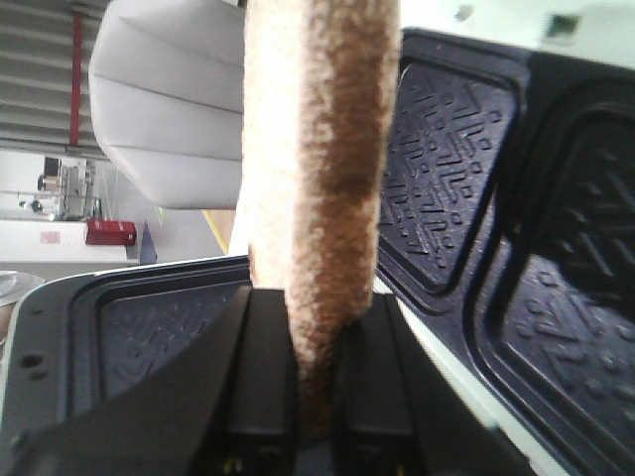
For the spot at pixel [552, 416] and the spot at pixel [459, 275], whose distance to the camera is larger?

The spot at pixel [459, 275].

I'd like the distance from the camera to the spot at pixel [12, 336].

~24.4 centimetres.

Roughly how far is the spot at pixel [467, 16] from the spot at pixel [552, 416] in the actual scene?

~18.2 centimetres.

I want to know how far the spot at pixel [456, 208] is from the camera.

~23.7 centimetres.

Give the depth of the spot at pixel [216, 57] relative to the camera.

~113.5 centimetres.

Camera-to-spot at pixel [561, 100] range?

~19.1 centimetres.

